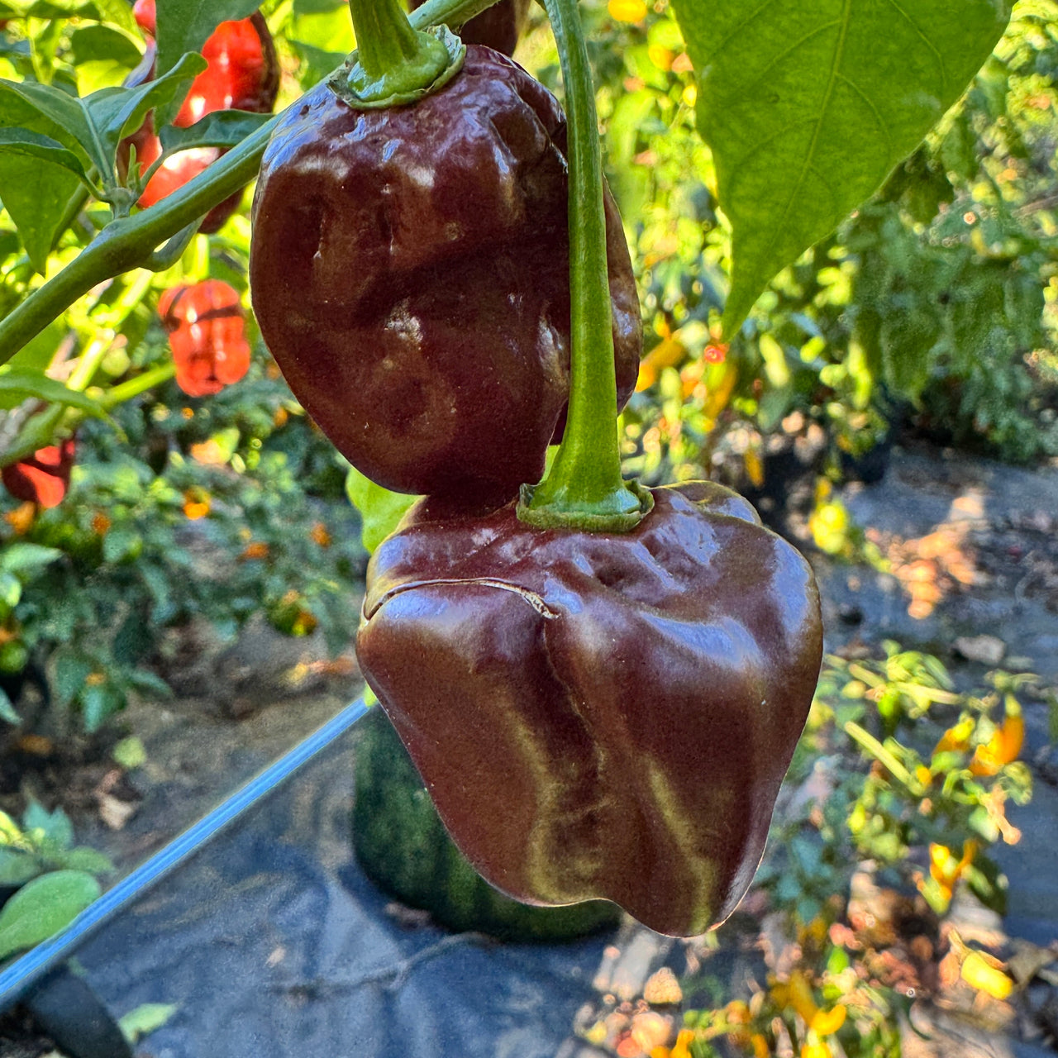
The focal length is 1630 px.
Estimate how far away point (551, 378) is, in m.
0.18
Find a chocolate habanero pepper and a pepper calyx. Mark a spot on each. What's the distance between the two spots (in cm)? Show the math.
Chocolate habanero pepper: pixel (601, 695), depth: about 16.4 cm
Pepper calyx: pixel (402, 76), depth: about 16.0 cm
Offset across the image: about 6.4 cm
Depth offset = 16.4 - 16.0 = 0.4 cm
Distance = sqrt(offset across the image^2 + depth offset^2) = sqrt(6.4^2 + 0.4^2) = 6.4 cm
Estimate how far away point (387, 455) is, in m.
0.17
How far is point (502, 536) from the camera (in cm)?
17.4
